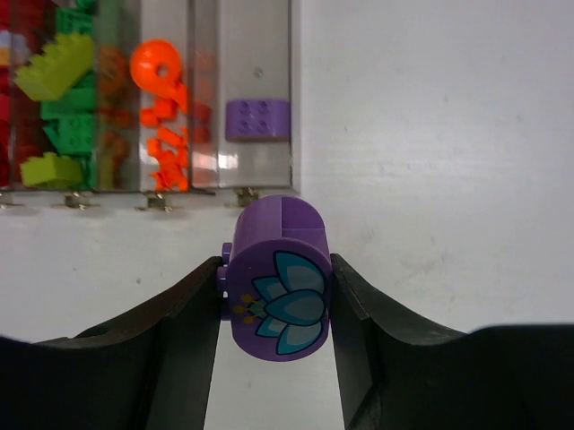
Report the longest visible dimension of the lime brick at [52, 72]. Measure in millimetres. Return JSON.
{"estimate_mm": 69}
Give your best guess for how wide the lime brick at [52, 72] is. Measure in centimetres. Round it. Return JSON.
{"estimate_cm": 4}
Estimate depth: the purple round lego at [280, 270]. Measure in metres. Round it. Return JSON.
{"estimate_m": 0.12}
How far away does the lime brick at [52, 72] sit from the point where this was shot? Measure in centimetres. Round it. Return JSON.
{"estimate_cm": 27}
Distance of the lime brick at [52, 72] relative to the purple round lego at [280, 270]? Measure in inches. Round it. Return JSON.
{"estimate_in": 11}
